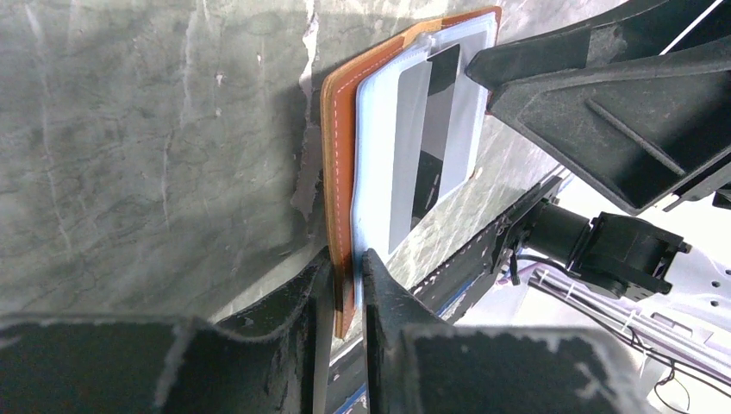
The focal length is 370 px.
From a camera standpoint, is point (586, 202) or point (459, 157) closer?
point (459, 157)

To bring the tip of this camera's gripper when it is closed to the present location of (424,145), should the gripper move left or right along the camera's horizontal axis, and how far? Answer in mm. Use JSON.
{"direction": "right", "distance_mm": 34}

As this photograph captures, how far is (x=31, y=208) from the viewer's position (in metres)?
0.079

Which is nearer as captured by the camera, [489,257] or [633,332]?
[489,257]

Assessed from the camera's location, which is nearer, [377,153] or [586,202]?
[377,153]

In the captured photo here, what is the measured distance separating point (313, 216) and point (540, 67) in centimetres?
12.6

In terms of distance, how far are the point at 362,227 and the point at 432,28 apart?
0.091 meters

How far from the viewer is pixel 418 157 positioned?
172 millimetres

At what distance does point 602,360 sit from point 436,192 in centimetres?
17.8

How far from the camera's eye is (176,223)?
0.107 metres

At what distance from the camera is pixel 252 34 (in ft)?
0.331

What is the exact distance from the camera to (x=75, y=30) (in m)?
0.073

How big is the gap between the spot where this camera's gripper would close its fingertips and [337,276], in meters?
0.012

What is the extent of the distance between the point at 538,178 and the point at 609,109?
12.99 inches

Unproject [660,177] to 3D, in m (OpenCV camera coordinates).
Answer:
(0.125, -0.014, 0.155)

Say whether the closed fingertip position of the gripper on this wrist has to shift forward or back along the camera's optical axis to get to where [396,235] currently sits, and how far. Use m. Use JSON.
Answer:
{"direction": "forward", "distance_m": 0.028}

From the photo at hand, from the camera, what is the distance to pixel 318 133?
13.6 centimetres

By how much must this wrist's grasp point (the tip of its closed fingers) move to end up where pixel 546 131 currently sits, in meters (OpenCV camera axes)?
(0.082, -0.050, 0.004)

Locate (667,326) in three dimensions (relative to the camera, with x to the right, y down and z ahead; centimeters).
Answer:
(57.1, 22.0, 69.2)

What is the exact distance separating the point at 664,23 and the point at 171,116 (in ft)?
0.666

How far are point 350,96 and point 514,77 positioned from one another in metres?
0.100

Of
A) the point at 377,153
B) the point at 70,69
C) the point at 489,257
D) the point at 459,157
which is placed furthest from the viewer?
the point at 489,257

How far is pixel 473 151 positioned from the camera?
9.16 inches

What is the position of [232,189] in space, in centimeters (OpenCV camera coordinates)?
(-4.2, -0.6, 11.7)

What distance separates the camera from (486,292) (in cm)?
47.5

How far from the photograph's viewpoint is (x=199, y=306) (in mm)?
126

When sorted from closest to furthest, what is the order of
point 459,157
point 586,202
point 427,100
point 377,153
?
1. point 377,153
2. point 427,100
3. point 459,157
4. point 586,202
